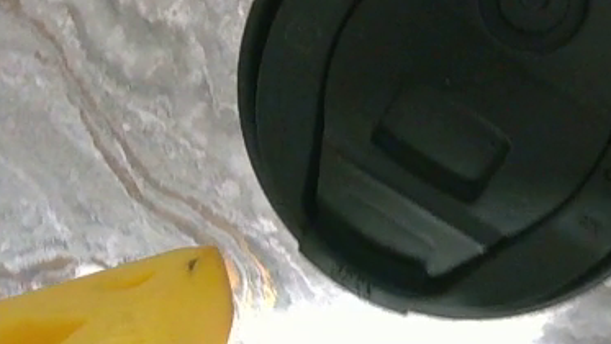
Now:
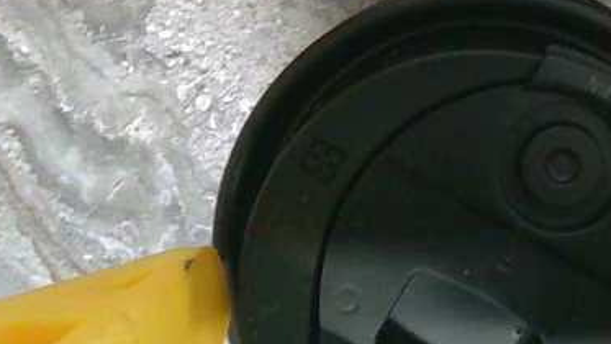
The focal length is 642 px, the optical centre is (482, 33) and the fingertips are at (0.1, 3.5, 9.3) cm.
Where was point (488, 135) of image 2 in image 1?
out of view
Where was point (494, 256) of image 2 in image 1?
[473, 70]
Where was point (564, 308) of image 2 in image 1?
[530, 119]
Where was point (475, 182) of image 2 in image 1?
[460, 12]
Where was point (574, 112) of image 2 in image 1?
out of view
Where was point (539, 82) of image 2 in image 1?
out of view
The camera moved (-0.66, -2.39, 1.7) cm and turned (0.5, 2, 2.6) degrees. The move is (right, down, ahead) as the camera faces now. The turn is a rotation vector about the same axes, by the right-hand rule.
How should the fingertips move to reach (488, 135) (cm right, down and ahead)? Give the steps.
Match in image 1: out of view, so can't triangulate
Depth ≈ 9.3 cm
Right of the camera = (x − centre x) × depth ÷ focal length = (488 − 482) × 9.3 ÷ 642 = 0.1 cm
Down from the camera = (y − centre y) × depth ÷ focal length = (135 − 33) × 9.3 ÷ 642 = 1.5 cm
From the fingertips = (right, down, depth) − fingertips = (0.1, 1.5, 9.3) − (0.1, 3.5, 9.3) = (0.0, -2.0, 0.0) cm
Would the fingertips close on that exact spot? no
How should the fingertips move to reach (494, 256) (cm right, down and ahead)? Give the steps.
Match in image 1: (473, 70)
Lens distortion: small
With the camera's turn undone = (473, 70) rotated by (-0.5, -2, -2.6) degrees = (452, 77)
Shift in y = 77 − 256 = -179 px
Pixels from centre = 77 − 33 = 44 px
Depth = (focal length × move down − pixels from centre × move ahead) ÷ shift = (642 × (-2.39) − 44 × 1.7) ÷ (-179) = (-1534.38 − 74.8) ÷ (-179) = -1609.18 ÷ (-179) = 9.0 cm
Right of the camera = (x − centre x) × depth ÷ focal length = (494 − 482) × 9.0 ÷ 642 = 0.2 cm
Down from the camera = (y − centre y) × depth ÷ focal length = (256 − 33) × 9.0 ÷ 642 = 3.1 cm
From the fingertips = (right, down, depth) − fingertips = (0.2, 3.1, 9.0) − (0.1, 3.5, 9.3) = (0.1, -0.4, -0.3) cm
Would the fingertips close on that exact spot? yes
